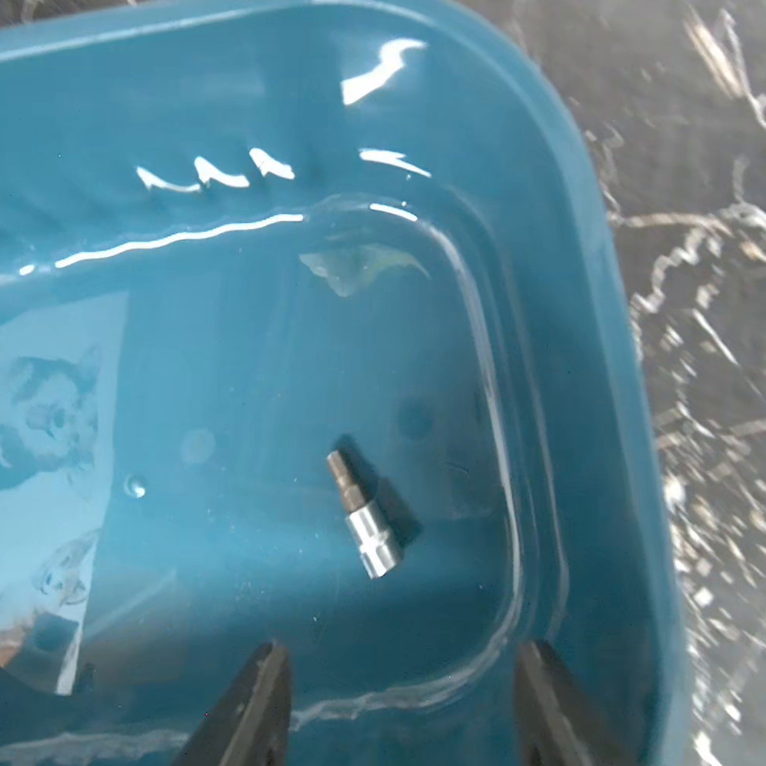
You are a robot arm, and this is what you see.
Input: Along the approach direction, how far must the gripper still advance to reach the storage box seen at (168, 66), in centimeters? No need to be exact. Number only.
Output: 7
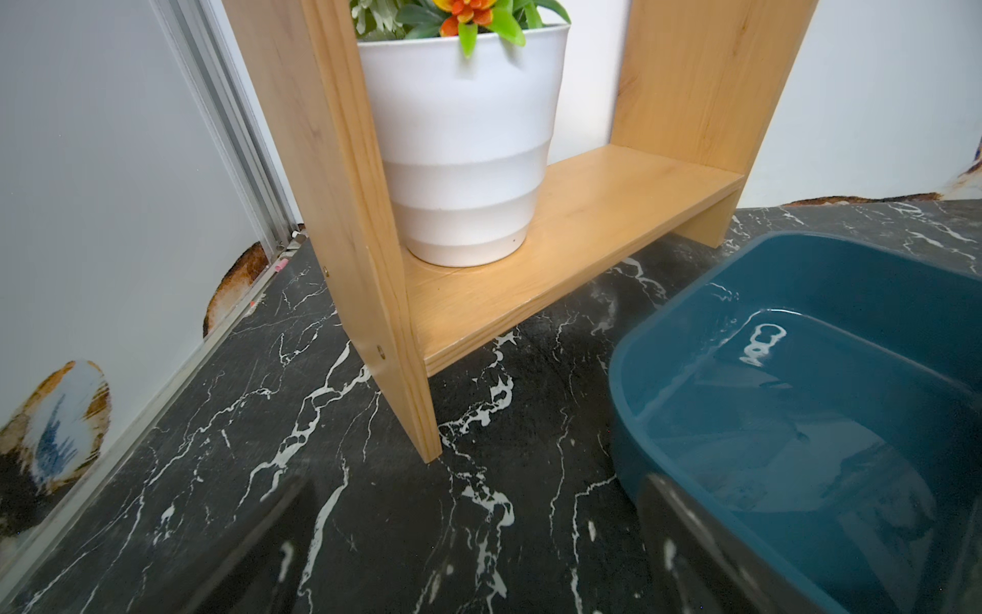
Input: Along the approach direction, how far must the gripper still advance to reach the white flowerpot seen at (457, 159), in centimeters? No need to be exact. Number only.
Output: 12
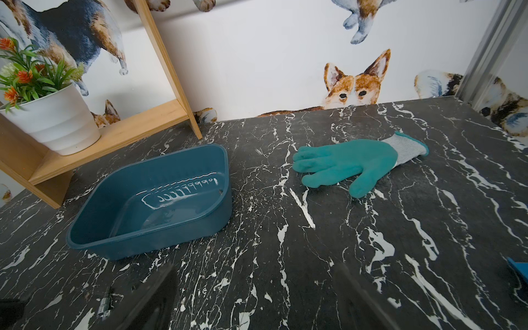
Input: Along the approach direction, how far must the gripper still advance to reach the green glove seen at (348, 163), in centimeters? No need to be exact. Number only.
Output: 23
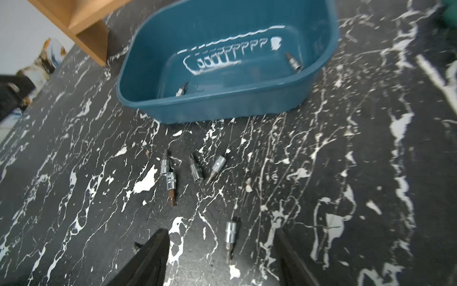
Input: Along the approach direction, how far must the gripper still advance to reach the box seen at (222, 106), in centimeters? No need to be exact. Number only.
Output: 11
